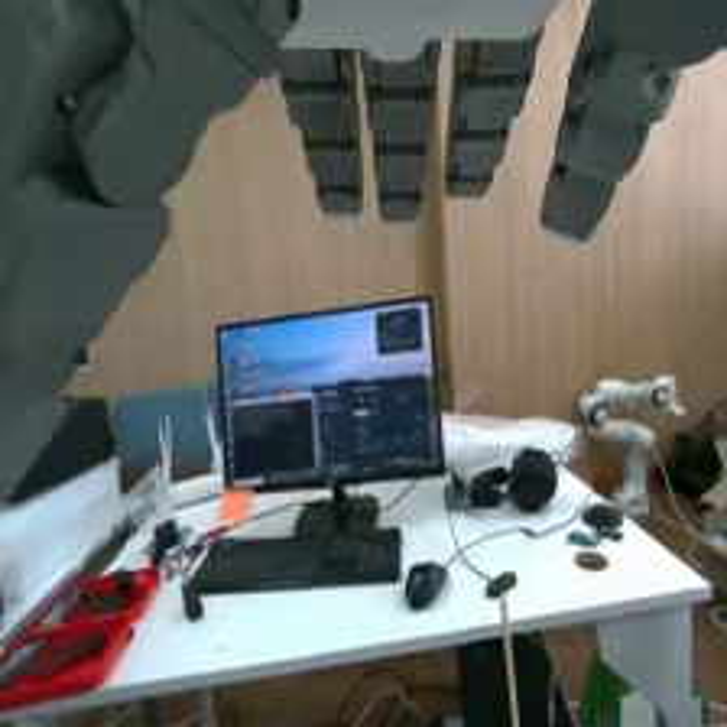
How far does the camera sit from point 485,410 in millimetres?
2656

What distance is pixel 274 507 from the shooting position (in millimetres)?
1221

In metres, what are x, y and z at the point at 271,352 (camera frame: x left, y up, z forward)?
(0.242, 0.019, 1.109)

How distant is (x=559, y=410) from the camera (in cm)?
268.3

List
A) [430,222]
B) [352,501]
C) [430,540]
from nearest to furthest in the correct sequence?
1. [430,540]
2. [352,501]
3. [430,222]

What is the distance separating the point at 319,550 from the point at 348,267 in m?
1.99

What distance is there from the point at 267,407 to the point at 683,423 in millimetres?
2891

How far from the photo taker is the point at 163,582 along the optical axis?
3.143 feet

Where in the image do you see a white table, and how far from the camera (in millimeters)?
(533, 602), 765 millimeters

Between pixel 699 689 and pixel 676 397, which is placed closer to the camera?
pixel 699 689

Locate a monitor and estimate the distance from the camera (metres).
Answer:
(332, 365), 1.089 metres

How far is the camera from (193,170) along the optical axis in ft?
8.94

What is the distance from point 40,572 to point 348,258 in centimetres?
208.7

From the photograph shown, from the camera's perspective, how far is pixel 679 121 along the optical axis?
2.67 meters

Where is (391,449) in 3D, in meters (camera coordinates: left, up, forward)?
(-0.055, -0.158, 1.068)

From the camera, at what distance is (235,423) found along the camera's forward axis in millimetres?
1114

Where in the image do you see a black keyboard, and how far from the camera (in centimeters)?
[300, 559], 94.2 centimeters

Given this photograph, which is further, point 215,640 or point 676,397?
point 676,397

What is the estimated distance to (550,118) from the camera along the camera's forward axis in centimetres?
254.4

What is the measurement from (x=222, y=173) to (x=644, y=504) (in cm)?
295.4
